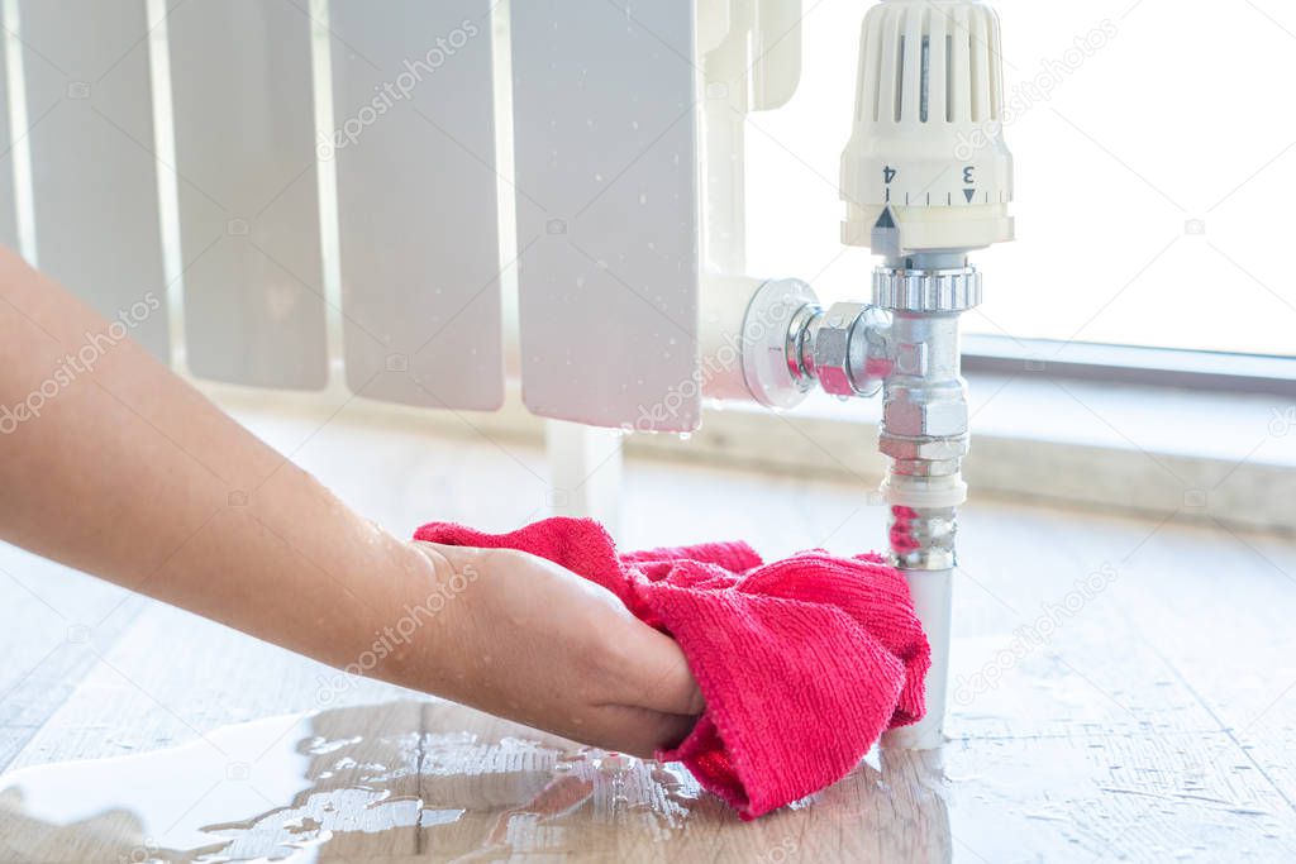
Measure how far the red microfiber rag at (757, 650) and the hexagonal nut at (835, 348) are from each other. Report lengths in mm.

105 millimeters

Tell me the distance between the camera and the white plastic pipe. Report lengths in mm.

627 millimeters

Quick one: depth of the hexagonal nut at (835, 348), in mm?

628 millimeters

